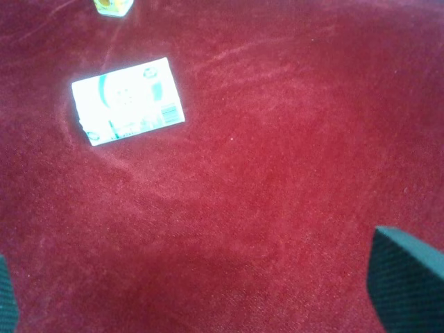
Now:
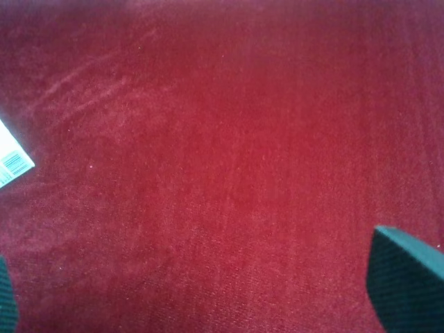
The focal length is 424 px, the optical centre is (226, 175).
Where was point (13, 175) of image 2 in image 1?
[165, 123]
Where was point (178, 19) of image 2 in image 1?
[361, 22]
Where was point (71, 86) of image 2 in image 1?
[238, 58]
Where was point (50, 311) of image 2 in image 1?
[157, 255]
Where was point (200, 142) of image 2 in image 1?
[342, 151]
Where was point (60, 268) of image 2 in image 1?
[177, 221]
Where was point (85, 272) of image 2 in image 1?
[197, 234]
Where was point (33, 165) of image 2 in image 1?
[183, 120]
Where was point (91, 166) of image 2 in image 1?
[231, 139]
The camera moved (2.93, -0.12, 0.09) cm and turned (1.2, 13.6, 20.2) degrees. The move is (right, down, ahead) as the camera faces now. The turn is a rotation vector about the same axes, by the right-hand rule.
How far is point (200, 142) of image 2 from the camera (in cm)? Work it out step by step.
In image 1: (342, 151)
Lens distortion: small
With the camera's turn undone = (342, 151) rotated by (-1.2, -13.6, -20.2) degrees = (227, 140)
Parallax in x = 227 - 200 = 27 px
Pixels from centre = 227 - 226 = 1 px
Depth = (focal length * move right - pixels from centre * move ahead) / parallax = (424 * 2.93 - 1 * 0.09) / 27 = (1242.32 - 0.09) / 27 = 1242.23 / 27 = 46.0 cm
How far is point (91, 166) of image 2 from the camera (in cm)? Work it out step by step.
In image 1: (231, 139)
Lens distortion: small
With the camera's turn undone = (231, 139) rotated by (-1.2, -13.6, -20.2) degrees = (119, 165)
Parallax in x = 119 - 91 = 28 px
Pixels from centre = 119 - 226 = -107 px
Depth = (focal length * move right - pixels from centre * move ahead) / parallax = (424 * 2.93 - (-107) * 0.09) / 28 = (1242.32 - (-9.63)) / 28 = 1251.95 / 28 = 44.7 cm
